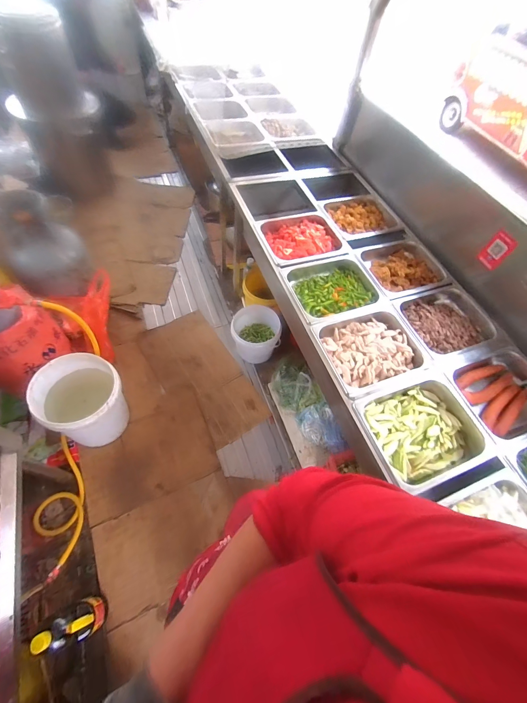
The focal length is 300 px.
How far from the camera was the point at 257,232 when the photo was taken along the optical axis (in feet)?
3.89

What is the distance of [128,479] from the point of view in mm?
1332

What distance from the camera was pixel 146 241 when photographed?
2.18m

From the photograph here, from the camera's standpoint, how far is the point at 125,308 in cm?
180.0

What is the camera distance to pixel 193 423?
4.821ft

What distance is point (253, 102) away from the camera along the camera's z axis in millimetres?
1862

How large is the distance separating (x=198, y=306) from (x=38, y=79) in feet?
5.57

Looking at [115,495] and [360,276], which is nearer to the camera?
[360,276]

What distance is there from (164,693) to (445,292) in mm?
1360

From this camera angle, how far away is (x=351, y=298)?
3.589ft

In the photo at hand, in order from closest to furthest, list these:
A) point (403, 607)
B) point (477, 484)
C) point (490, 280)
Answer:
point (403, 607)
point (477, 484)
point (490, 280)

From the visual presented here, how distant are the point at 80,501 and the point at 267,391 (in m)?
0.97

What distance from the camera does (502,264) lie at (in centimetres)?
104.5

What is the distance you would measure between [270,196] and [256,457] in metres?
1.32

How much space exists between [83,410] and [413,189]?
1.78 metres

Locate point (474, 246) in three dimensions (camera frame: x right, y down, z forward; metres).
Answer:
(0.811, -0.401, 1.135)

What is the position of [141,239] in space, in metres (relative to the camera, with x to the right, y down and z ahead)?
(-0.920, -0.849, 2.238)

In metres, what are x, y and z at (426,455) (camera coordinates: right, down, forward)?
(0.457, 0.293, 0.832)

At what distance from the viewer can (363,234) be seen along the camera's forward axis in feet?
4.13

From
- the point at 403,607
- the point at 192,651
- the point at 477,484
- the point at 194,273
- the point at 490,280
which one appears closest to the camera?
the point at 403,607

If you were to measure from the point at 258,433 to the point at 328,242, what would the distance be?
94.6 centimetres

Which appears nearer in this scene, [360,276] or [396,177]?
[360,276]

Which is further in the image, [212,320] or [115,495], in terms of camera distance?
[212,320]
